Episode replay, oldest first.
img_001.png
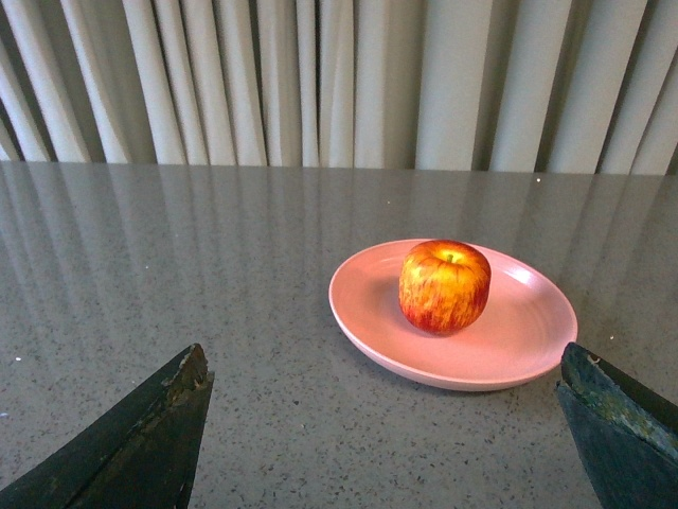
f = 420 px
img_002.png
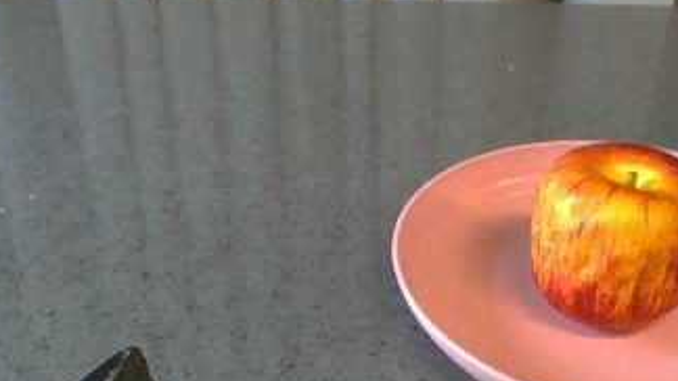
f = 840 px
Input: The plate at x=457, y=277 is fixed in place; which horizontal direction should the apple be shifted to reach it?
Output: Left
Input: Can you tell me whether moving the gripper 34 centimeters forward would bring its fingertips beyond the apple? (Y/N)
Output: Y
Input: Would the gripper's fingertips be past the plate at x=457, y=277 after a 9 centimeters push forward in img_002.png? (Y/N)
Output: N
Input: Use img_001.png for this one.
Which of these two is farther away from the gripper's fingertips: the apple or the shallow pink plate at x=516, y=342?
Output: The shallow pink plate
